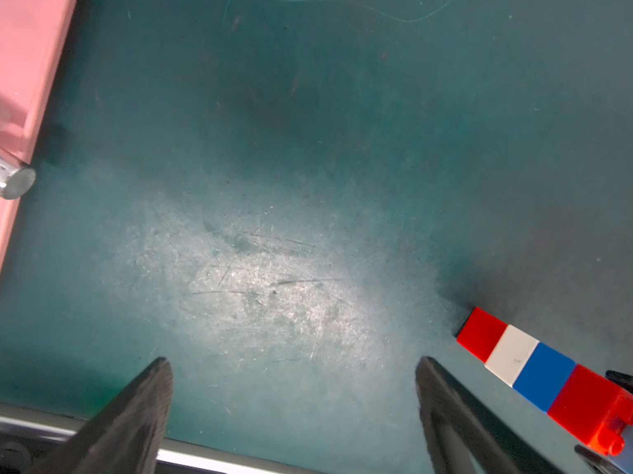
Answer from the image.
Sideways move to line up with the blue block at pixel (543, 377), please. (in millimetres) 147 millimetres to the right
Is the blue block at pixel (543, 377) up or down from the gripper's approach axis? down
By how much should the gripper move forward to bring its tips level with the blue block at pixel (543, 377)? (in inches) about 1.8 inches
